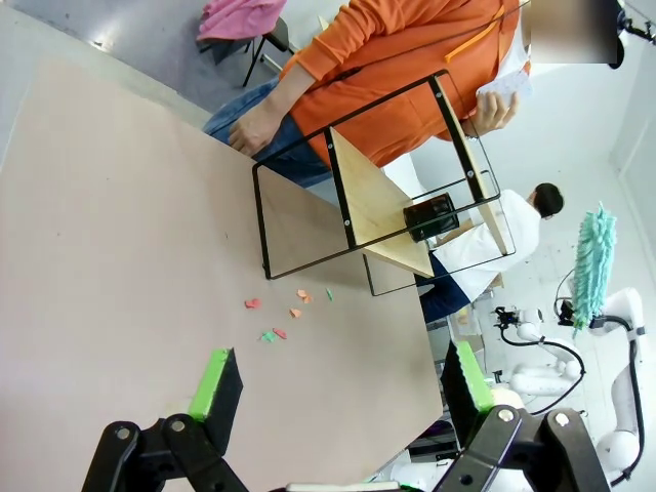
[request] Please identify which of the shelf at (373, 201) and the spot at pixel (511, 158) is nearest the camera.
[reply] shelf at (373, 201)
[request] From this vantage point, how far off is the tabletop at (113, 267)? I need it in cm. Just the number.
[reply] 33.3
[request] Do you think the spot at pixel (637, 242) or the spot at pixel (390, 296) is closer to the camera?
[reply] spot at pixel (390, 296)
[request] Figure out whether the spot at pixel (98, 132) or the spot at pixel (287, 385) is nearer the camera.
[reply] spot at pixel (98, 132)
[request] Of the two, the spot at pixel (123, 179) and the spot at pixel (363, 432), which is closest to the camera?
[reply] spot at pixel (123, 179)
